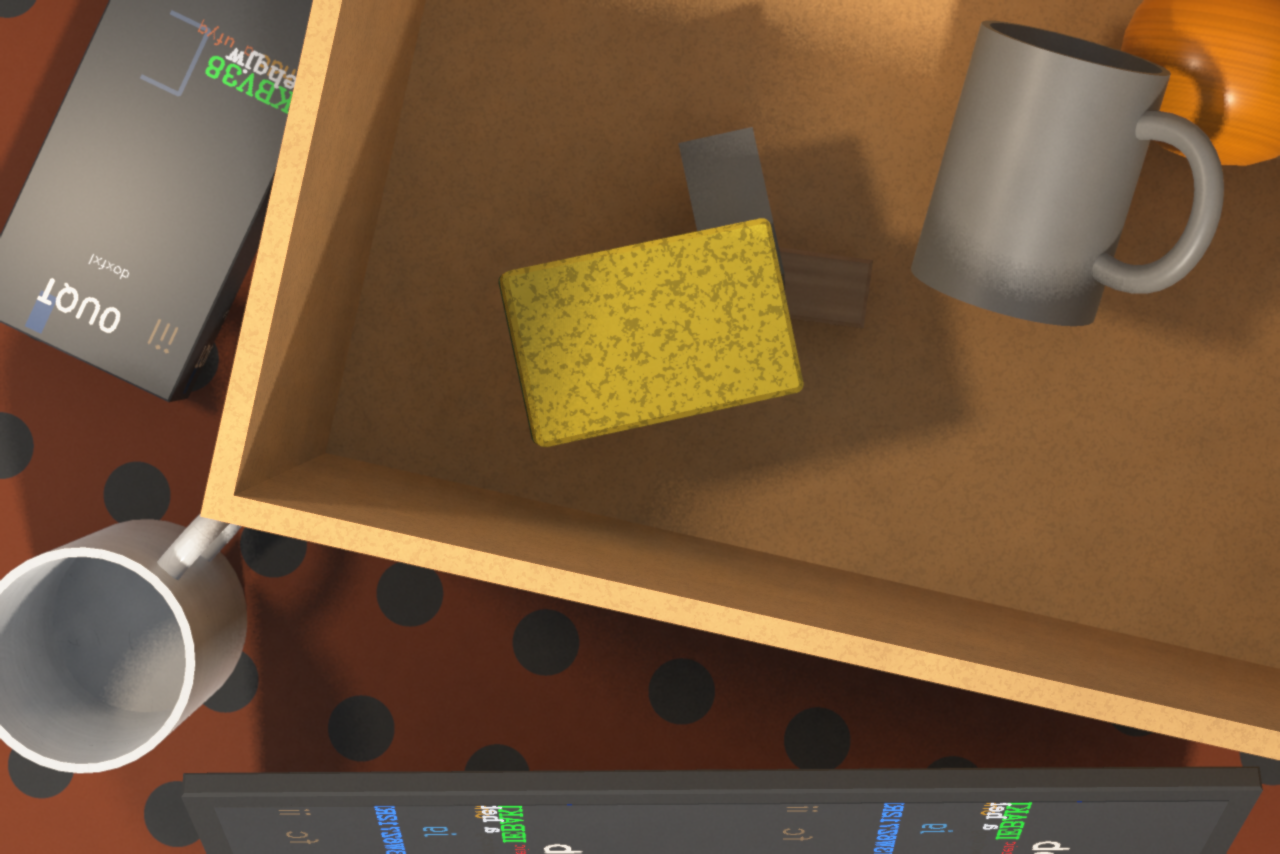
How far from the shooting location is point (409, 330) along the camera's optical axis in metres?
0.951

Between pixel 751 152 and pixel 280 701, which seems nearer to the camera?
pixel 751 152

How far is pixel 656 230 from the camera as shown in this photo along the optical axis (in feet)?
3.115

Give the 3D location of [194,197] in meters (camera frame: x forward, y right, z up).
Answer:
(0.912, -0.162, 0.084)

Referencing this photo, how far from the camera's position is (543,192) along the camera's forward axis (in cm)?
94.9

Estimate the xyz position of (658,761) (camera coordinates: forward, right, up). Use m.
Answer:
(0.962, 0.007, -0.129)

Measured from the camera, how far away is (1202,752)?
37.87 inches

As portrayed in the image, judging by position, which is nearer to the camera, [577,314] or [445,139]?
[577,314]

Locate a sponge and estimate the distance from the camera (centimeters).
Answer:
[650, 332], 85.8 centimeters

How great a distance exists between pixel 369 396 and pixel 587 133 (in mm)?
130

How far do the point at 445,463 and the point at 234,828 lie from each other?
20.0 centimetres

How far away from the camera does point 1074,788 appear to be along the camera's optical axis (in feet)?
2.545

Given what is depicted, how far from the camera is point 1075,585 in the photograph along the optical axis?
956 mm

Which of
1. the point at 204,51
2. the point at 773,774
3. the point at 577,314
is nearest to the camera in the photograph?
the point at 773,774

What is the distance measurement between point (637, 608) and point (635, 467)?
219mm

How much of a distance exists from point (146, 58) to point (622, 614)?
0.897 ft

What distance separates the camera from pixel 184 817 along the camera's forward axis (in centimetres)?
96.3

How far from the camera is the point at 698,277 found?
860 mm
